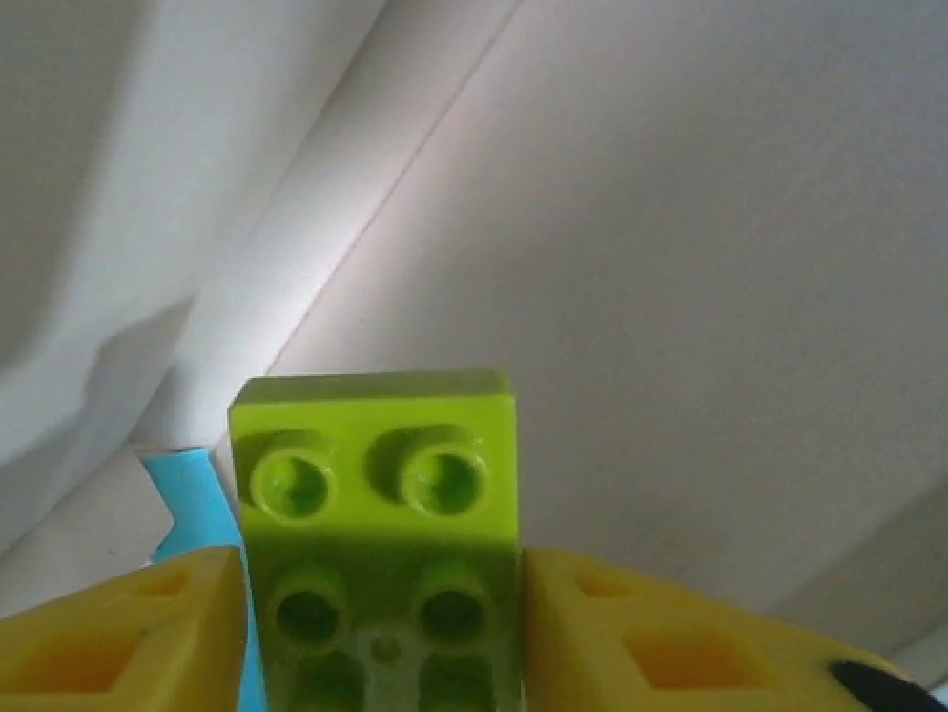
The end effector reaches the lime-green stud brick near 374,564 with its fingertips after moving 0 centimetres to the left, 1 centimetre up and 1 centimetre back.
